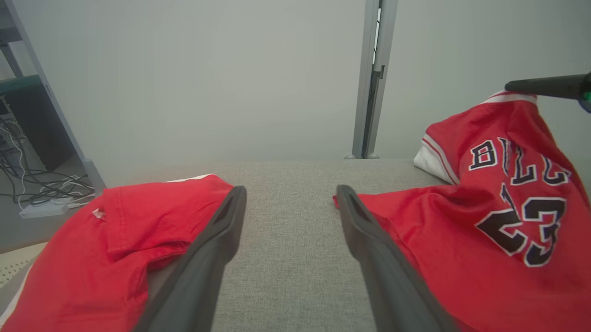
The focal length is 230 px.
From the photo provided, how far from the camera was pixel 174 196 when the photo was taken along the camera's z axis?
239mm

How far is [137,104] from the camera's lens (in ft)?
2.224

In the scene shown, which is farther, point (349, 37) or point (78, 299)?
point (349, 37)

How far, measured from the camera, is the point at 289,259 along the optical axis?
0.222 m

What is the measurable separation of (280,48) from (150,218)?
1.726 ft

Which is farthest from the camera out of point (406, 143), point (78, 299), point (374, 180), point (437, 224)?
point (406, 143)

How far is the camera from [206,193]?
0.246m

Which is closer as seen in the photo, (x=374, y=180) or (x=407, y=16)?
(x=374, y=180)

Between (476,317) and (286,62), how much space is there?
2.010 feet

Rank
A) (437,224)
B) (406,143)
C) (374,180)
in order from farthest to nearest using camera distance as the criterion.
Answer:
(406,143)
(374,180)
(437,224)

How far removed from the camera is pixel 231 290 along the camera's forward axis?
7.79 inches

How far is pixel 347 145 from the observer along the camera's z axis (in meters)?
0.700

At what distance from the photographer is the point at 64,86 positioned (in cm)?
66.1

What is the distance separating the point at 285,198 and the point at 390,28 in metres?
0.520

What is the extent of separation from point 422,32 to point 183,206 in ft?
2.144

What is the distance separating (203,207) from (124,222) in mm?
76

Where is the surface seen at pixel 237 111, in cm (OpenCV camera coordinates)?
(-17.0, -19.1, 67.0)

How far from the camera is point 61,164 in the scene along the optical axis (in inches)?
52.78

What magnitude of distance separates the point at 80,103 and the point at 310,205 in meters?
0.847

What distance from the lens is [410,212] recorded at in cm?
26.7

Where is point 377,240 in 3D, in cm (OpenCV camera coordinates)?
(2.7, 2.1, 7.4)

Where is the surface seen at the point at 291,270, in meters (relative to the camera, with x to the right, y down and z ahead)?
(-0.003, 0.089, 0.211)

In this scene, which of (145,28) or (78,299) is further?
(145,28)
